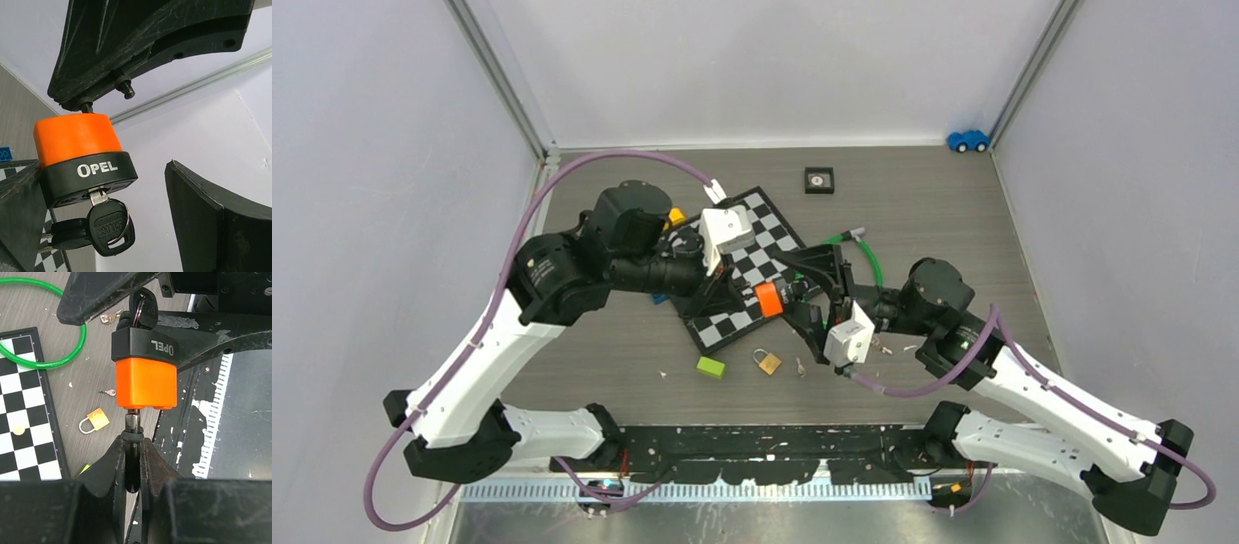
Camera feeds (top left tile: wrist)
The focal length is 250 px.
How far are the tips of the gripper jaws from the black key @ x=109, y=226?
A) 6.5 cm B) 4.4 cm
B
